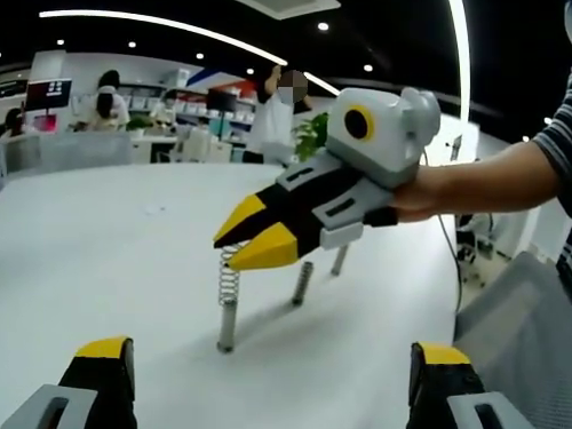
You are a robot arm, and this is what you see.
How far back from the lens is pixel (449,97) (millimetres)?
Approximately 3492 millimetres.
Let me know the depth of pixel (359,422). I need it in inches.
Approximately 5.5 inches.
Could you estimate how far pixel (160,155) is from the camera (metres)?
Approximately 2.691 metres.
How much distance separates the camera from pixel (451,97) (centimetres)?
Approximately 345.8 centimetres.
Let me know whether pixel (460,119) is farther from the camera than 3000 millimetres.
Yes.
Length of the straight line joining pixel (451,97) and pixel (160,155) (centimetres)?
Approximately 502.5 centimetres.
